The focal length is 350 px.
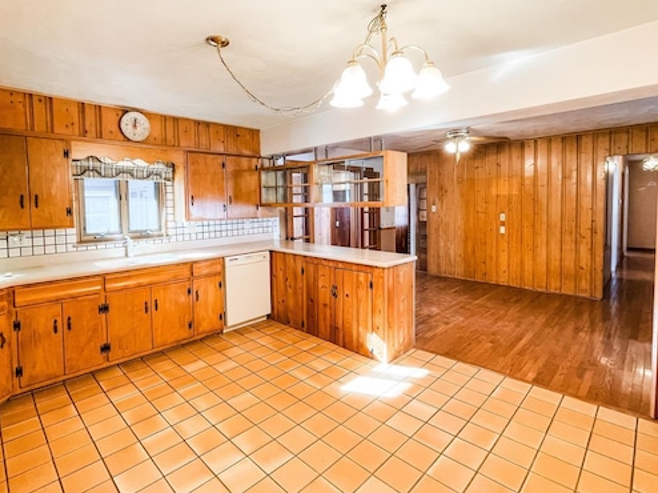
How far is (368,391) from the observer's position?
2893 millimetres

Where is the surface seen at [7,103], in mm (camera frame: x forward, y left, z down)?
(2891, 2806, -1256)

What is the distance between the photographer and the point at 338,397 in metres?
2.80

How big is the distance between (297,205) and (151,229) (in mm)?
1760

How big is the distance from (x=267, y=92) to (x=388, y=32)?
1.45 m

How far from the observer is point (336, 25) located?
202cm

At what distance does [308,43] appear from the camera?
2.23m

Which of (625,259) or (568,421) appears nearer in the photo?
(568,421)

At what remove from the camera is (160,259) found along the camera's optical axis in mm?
3592

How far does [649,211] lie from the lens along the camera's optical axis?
30.9 ft

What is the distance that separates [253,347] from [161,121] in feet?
8.89

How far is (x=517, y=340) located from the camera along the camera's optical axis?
12.6 ft

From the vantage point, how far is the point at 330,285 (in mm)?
3779

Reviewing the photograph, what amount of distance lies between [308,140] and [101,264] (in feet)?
8.46

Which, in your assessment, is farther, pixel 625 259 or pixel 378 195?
pixel 625 259

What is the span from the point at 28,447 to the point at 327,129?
3.63 metres

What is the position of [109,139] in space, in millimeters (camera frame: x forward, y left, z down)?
(3463, 2252, -1112)

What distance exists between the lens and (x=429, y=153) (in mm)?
6678

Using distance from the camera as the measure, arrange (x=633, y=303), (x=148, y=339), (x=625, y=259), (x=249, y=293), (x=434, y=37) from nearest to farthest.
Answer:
1. (x=434, y=37)
2. (x=148, y=339)
3. (x=249, y=293)
4. (x=633, y=303)
5. (x=625, y=259)

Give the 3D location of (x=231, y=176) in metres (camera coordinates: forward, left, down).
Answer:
(4.51, 1.29, -0.94)

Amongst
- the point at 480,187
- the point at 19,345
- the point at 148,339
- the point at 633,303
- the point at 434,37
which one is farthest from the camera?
the point at 480,187

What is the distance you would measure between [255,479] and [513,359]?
2562 mm

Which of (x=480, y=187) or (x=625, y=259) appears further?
(x=625, y=259)
